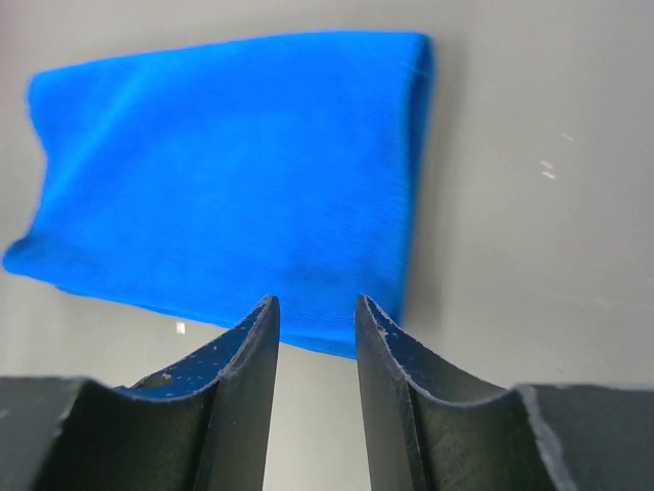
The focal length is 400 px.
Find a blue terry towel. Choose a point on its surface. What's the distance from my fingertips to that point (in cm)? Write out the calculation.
Where the fingertips would meet: pixel (316, 303), depth ≈ 14.9 cm
Blue terry towel: pixel (223, 174), depth ≈ 25.6 cm
Ahead = object depth - fingertip depth = 25.6 - 14.9 = 10.7 cm
Right of the fingertips ≈ -6.3 cm
Down from the fingertips ≈ -6.8 cm
Total distance = √(ahead² + right² + down²) = √(10.7² + (-6.3)² + (-6.8)²) = 14.2 cm
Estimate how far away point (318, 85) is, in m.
0.223
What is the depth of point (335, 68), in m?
0.214
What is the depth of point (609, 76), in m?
0.179
